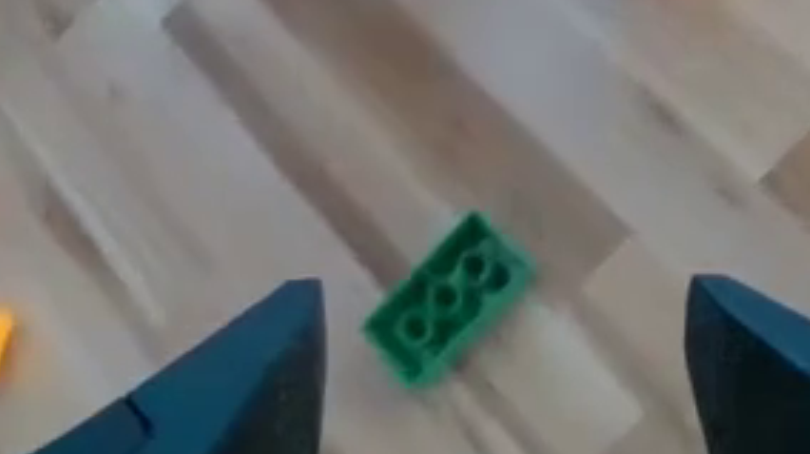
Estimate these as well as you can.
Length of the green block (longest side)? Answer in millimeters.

65mm

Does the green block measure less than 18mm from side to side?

no

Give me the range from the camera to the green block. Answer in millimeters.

351mm

